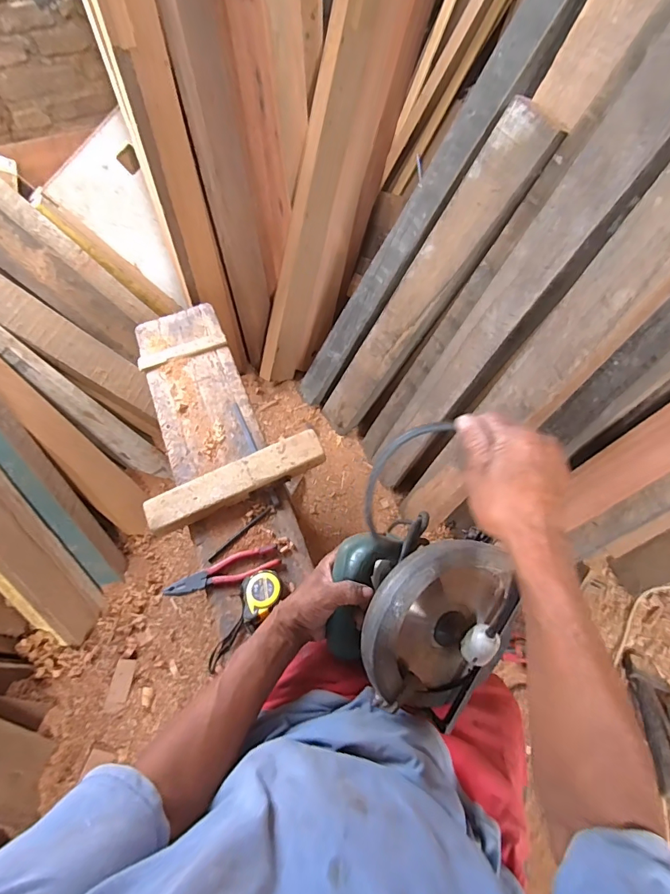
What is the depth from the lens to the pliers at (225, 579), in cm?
70.9
